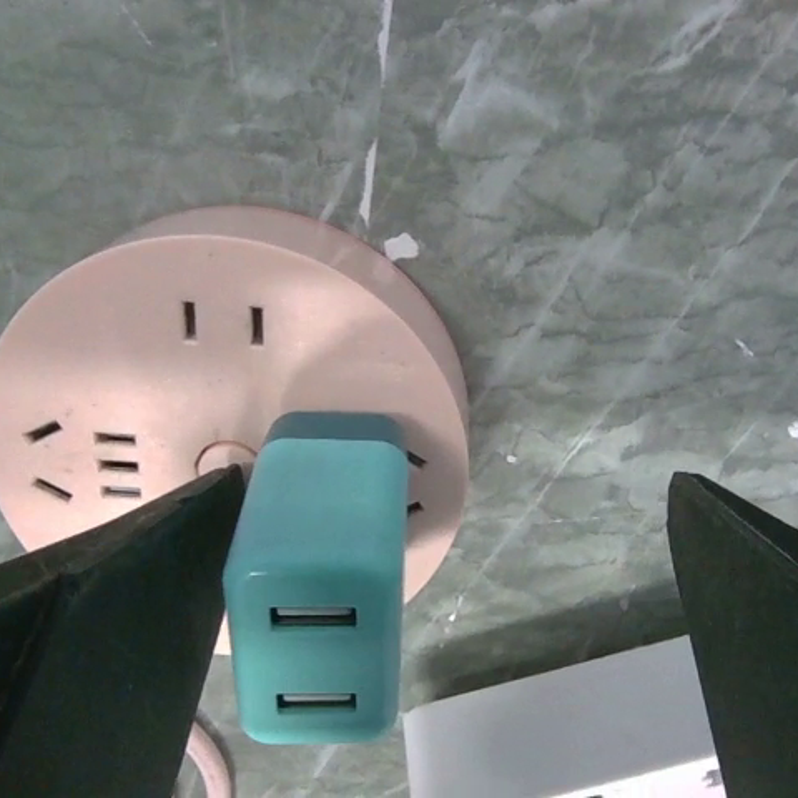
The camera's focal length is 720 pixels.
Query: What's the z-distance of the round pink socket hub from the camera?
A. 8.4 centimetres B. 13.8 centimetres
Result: B.
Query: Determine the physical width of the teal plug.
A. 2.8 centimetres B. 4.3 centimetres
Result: A.
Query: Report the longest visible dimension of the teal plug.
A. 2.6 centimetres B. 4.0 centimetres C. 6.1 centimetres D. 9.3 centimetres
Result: C.
